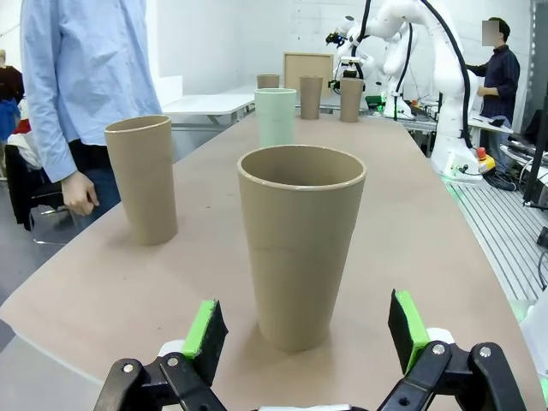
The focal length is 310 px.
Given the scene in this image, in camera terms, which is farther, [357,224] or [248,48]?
[248,48]

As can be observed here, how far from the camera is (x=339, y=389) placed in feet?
0.712

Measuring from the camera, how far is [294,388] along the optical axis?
220mm

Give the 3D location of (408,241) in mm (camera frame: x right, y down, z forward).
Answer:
(186, 42, 404)

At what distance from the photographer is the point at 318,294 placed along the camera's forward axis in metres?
0.223

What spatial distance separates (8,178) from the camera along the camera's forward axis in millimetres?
1635

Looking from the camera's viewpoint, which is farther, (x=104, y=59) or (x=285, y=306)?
(x=104, y=59)

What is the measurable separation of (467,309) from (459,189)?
78.5 cm

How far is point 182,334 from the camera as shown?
0.878 ft

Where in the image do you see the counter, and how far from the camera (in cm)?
(410, 222), 45.2 cm

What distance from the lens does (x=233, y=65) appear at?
10.391ft

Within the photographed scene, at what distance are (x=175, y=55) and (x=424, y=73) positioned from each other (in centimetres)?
260.9

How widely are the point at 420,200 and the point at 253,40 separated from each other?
344.4cm

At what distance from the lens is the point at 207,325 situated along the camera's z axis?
0.361 ft

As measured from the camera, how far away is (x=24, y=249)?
179.7cm

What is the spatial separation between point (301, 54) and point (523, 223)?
6.944 feet

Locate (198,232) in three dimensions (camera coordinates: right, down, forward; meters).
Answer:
(-0.108, 0.029, 0.428)

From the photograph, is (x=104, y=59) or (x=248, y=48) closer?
(x=104, y=59)
